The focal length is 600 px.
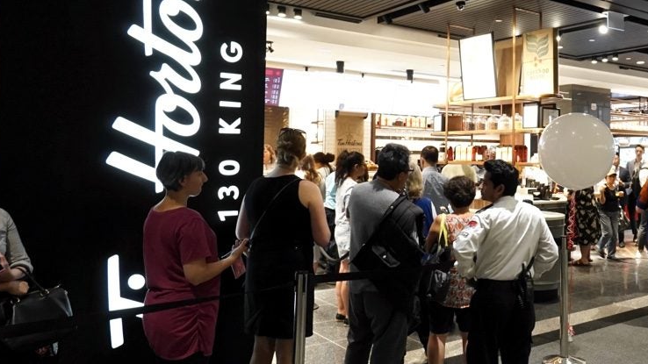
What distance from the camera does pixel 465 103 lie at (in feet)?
24.2

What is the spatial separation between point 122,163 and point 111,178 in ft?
0.31

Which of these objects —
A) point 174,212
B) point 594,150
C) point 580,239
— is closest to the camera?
point 174,212

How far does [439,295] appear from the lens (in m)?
3.66

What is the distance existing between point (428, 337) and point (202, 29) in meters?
2.38

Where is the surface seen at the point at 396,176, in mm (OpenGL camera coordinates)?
(424, 33, -3380)

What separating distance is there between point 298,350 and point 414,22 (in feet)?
20.1

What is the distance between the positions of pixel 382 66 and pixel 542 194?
4.92 m

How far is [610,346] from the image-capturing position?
14.8ft

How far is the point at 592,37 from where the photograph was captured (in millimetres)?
8487

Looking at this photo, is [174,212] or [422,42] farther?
[422,42]

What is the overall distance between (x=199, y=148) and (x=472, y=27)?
18.8ft

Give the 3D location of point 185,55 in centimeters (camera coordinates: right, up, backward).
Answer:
(-74, 72, -360)

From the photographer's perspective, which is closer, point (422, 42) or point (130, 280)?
point (130, 280)

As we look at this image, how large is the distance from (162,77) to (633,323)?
14.5 feet

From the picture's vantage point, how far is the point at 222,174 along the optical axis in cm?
372

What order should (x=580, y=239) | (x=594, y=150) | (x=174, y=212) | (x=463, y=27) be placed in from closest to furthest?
1. (x=174, y=212)
2. (x=594, y=150)
3. (x=580, y=239)
4. (x=463, y=27)

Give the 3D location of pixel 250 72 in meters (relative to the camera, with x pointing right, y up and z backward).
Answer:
(-0.41, 0.68, -3.80)

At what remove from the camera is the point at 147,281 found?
2990 millimetres

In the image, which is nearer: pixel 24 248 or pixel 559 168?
pixel 24 248

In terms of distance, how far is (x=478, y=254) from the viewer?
299 cm

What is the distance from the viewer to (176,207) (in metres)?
2.82

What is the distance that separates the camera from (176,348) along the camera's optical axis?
280 centimetres
